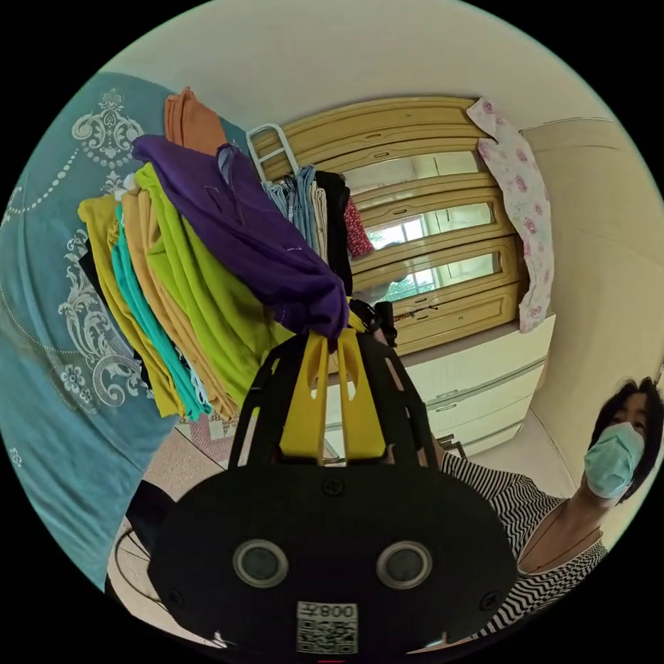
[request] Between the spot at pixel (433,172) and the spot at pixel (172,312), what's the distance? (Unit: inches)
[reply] About 69.9 inches.
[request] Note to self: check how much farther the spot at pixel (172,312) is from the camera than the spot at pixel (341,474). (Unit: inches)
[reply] About 7.0 inches.
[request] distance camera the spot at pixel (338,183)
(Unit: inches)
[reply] About 21.4 inches.
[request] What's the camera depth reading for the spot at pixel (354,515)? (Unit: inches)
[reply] About 1.5 inches.
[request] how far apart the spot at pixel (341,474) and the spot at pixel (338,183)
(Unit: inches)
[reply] About 28.3 inches.
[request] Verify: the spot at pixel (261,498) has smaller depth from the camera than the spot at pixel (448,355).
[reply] Yes.
